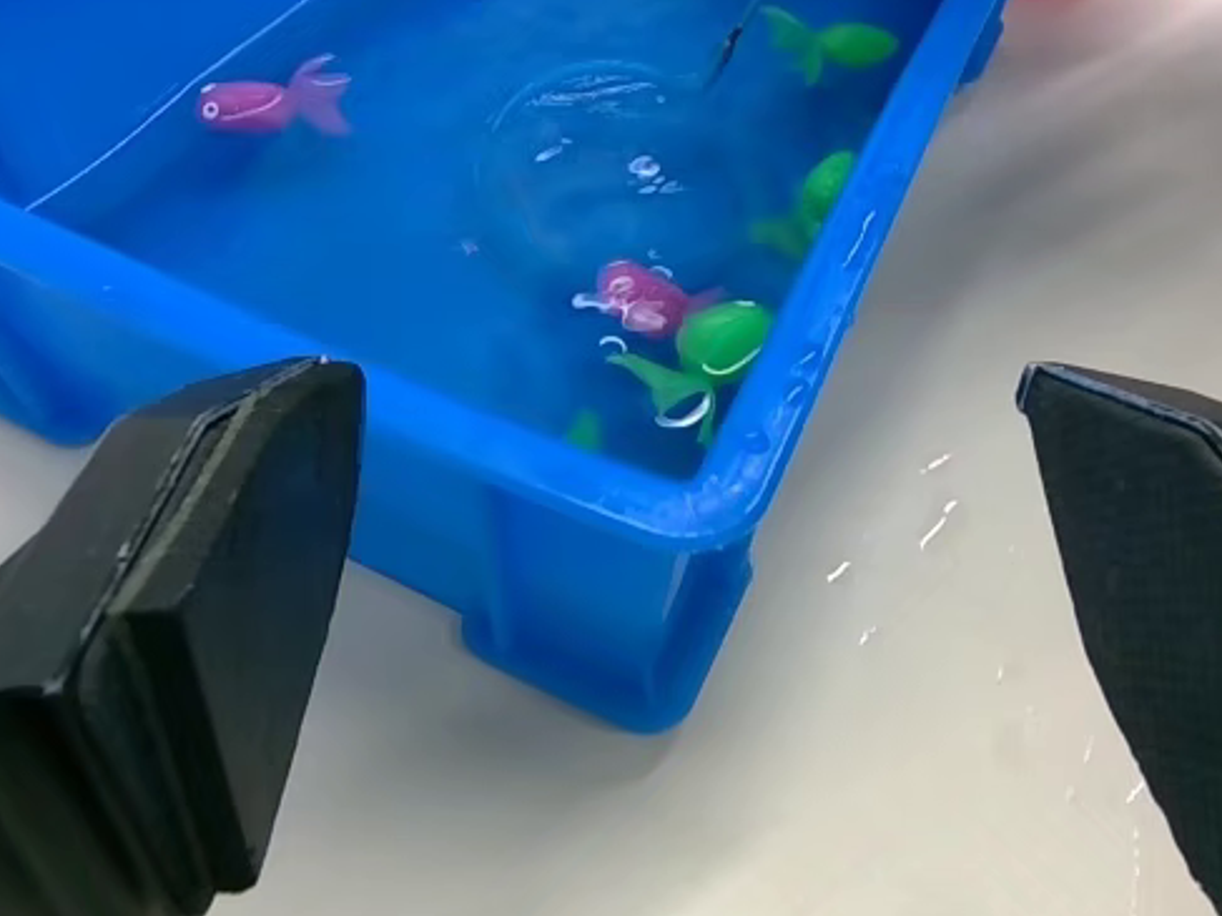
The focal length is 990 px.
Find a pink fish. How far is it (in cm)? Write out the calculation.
Location: (249, 106)
Edges: (201, 95), (342, 95)
Size in the image = 342 - 201 = 141 px
Real size ≈ 3.6 cm
Depth = focal length · real size / size in the image = 990 · 3.6 / 141 = 25.3 cm
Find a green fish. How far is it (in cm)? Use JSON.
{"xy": [856, 43], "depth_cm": 29.3}
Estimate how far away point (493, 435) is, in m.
0.136
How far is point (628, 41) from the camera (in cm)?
29.0
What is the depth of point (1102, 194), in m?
0.305
